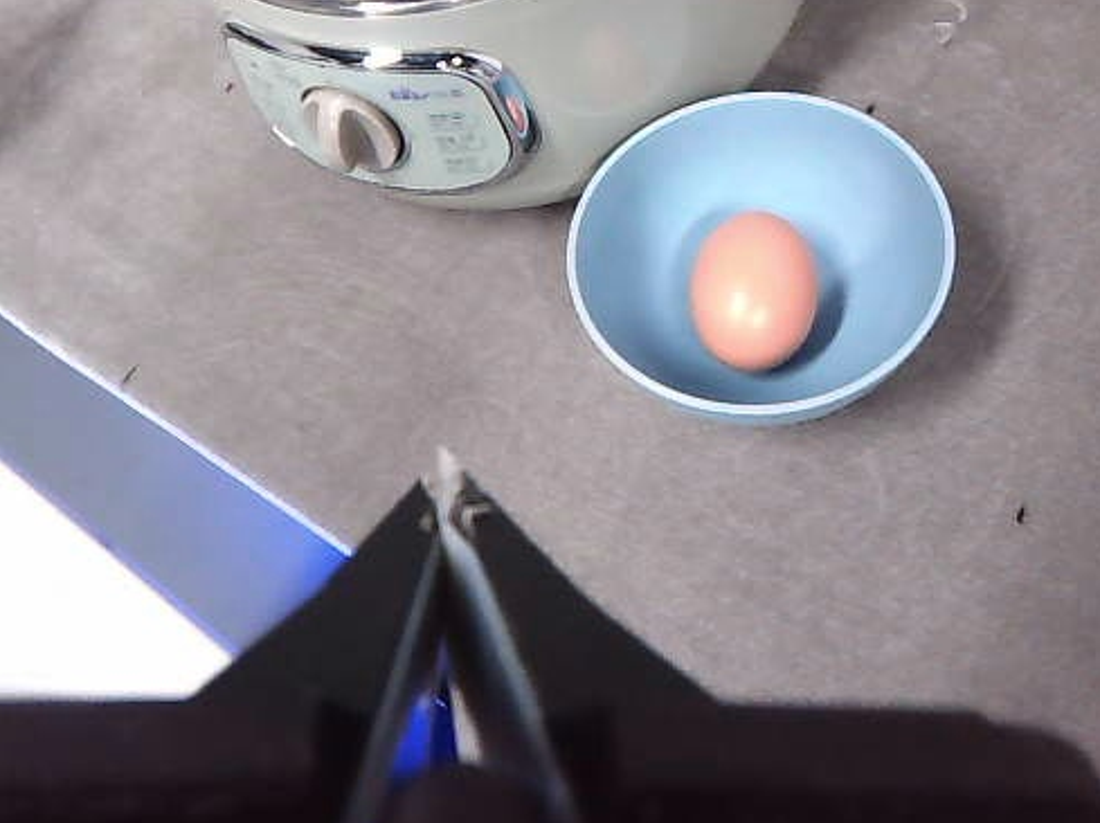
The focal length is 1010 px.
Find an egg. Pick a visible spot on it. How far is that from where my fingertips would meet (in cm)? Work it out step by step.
Where the fingertips would meet: pixel (446, 502), depth: about 13.4 cm
Egg: pixel (752, 282), depth: about 34.1 cm
Ahead = object depth - fingertip depth = 34.1 - 13.4 = 20.7 cm
Right of the fingertips: about 10.3 cm
Down from the fingertips: about -3.4 cm
Straight-line distance = sqrt(ahead^2 + right^2 + down^2) = sqrt(20.7^2 + 10.3^2 + (-3.4)^2) = 23.4 cm
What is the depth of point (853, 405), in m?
0.352
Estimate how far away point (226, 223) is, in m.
0.469
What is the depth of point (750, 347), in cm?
34.0
